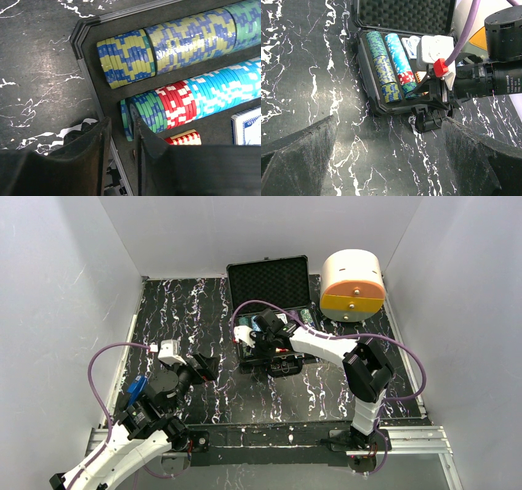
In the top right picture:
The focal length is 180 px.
Tell me if the spot at (423,26) is beyond 30 cm from the camera. Answer yes or no.
Answer:
Yes
From this vantage point, how far off is the spot at (303,150)? Use centimeters.
Answer:
9 cm
Give the depth of the case at (385,108) relative to the camera. Use centimeters.
Answer:
36 cm
